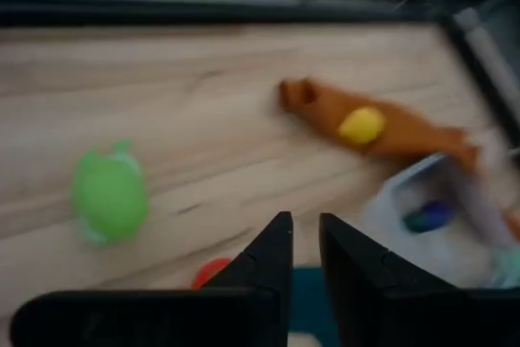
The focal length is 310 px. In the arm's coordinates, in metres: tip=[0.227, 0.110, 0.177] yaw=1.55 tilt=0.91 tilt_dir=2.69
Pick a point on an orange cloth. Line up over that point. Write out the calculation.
Orange cloth: at (412, 139)
Spot straight below the gripper: (184, 286)
Gap right in the picture ≈ 0.248 m
Gap up in the picture ≈ 0.183 m
Picture right, in the arm's axes = (cos(yaw), sin(yaw)) = (cos(1.55), sin(1.55)) = (0.021, 1.000)
Picture up, in the arm's axes = (-sin(yaw), cos(yaw)) = (-1.000, 0.021)
Move = gap right × picture right + gap up × picture up = 0.248 × (0.021, 1.000) + 0.183 × (-1.000, 0.021) = (-0.178, 0.252) m
New position = tip + move = (0.227, 0.110) + (-0.178, 0.252) = (0.049, 0.362) m
Distance to move = √((-0.178)² + 0.252²) = 0.309 m
Already lined up (within 0.02 m)? 0.309 ≥ 0.02, so no
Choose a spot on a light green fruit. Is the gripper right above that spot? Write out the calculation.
Light green fruit: at (110, 194)
Spot straight below the gripper: (184, 286)
Gap right in the picture ≈ -0.069 m
Gap up in the picture ≈ 0.056 m
Picture right, in the arm's axes = (cos(yaw), sin(yaw)) = (cos(1.55), sin(1.55)) = (0.021, 1.000)
Picture up, in the arm's axes = (-sin(yaw), cos(yaw)) = (-1.000, 0.021)
Move = gap right × picture right + gap up × picture up = -0.069 × (0.021, 1.000) + 0.056 × (-1.000, 0.021) = (-0.057, -0.068) m
New position = tip + move = (0.227, 0.110) + (-0.057, -0.068) = (0.170, 0.042) m
Distance to move = √((-0.057)² + (-0.068)²) = 0.089 m
Lined up (within 0.02 m)? 0.089 ≥ 0.02, so no
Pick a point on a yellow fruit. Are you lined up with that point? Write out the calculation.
Yellow fruit: at (363, 125)
Spot straight below the gripper: (184, 286)
Gap right in the picture ≈ 0.185 m
Gap up in the picture ≈ 0.195 m
Picture right, in the arm's axes = (cos(yaw), sin(yaw)) = (cos(1.55), sin(1.55)) = (0.021, 1.000)
Picture up, in the arm's axes = (-sin(yaw), cos(yaw)) = (-1.000, 0.021)
Move = gap right × picture right + gap up × picture up = 0.185 × (0.021, 1.000) + 0.195 × (-1.000, 0.021) = (-0.191, 0.189) m
New position = tip + move = (0.227, 0.110) + (-0.191, 0.189) = (0.036, 0.299) m
Distance to move = √((-0.191)² + 0.189²) = 0.269 m
Lined up (within 0.02 m)? 0.269 ≥ 0.02, so no
